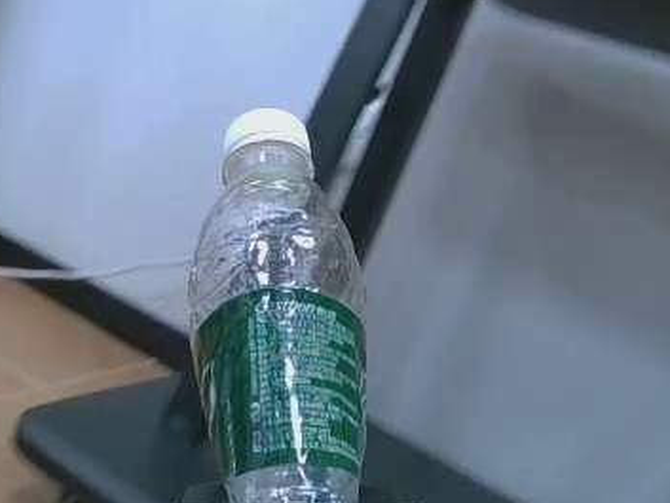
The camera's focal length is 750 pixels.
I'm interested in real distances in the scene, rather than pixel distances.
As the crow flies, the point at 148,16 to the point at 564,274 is 0.640 meters.
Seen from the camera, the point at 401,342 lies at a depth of 0.903 meters.
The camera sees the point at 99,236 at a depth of 1.062 meters.
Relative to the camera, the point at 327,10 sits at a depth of 0.942 meters.
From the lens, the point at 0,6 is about 1.123 meters away.
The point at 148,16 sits 1.031 meters from the camera.
